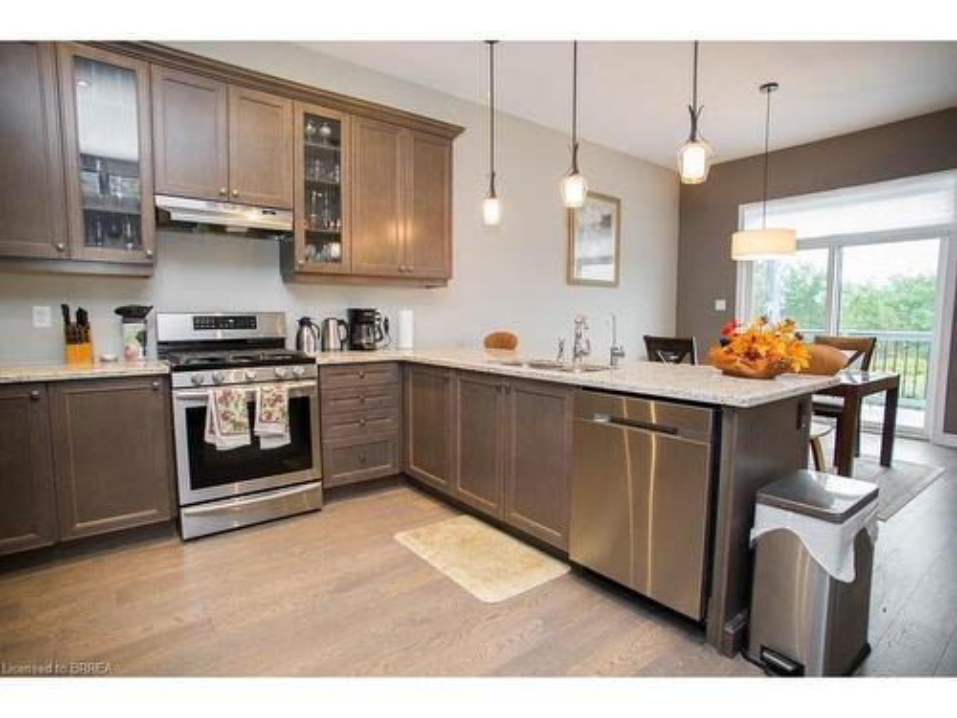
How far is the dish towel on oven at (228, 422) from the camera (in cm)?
255.5
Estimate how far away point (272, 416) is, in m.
2.69
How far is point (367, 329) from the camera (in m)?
3.48
